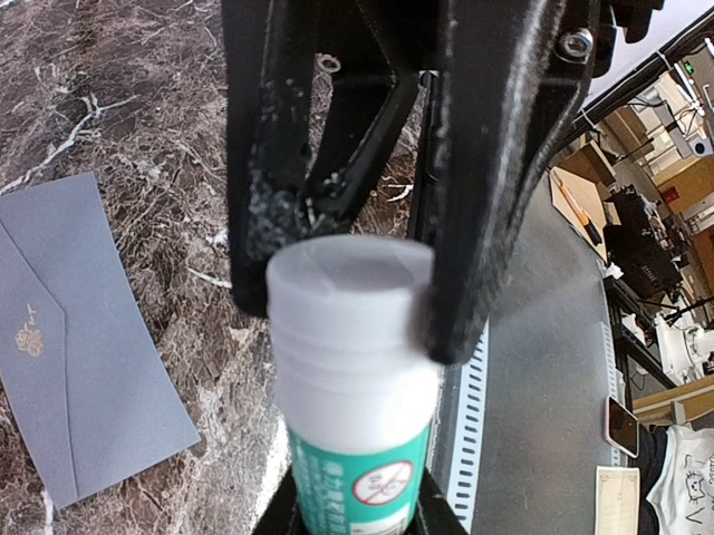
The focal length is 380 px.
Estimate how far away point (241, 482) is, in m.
0.221
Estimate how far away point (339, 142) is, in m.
0.076
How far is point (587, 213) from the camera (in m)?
0.718
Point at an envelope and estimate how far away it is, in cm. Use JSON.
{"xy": [97, 407], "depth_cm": 19.2}
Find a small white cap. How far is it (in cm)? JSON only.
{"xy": [348, 290], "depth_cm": 4.2}
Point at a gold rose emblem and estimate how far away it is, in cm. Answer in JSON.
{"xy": [28, 339], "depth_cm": 18.2}
